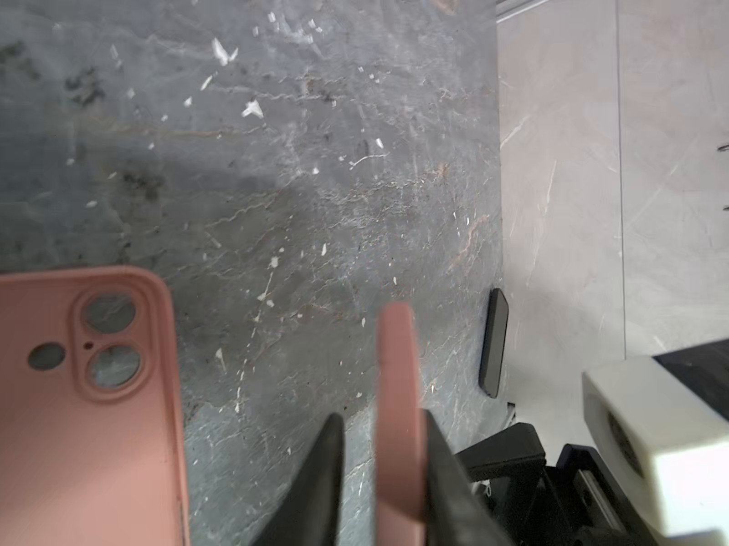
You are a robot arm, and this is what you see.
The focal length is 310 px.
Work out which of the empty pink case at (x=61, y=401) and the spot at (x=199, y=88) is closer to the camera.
The empty pink case at (x=61, y=401)
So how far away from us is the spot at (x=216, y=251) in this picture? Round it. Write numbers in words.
Fourteen centimetres
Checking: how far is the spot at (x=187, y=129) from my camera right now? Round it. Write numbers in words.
Thirteen centimetres
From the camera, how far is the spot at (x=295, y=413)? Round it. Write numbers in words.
Eighteen centimetres
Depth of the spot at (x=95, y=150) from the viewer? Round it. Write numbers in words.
Eleven centimetres
